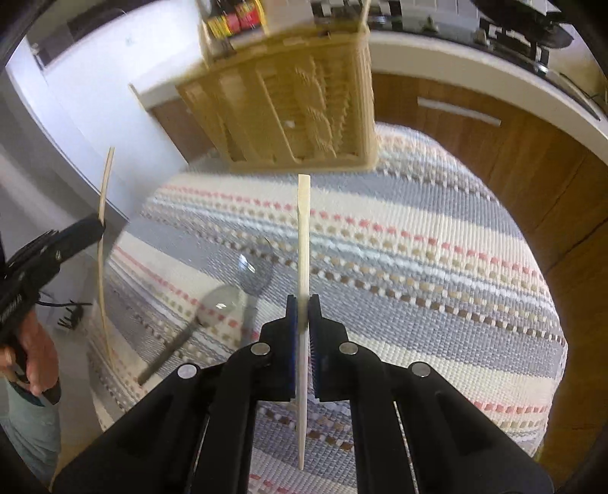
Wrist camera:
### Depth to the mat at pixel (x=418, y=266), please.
7.0 in

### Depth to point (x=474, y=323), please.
5.6 in

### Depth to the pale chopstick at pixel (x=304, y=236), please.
4.7 in

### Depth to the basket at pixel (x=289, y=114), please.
7.3 in

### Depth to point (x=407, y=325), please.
6.3 in

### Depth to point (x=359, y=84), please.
5.7 in

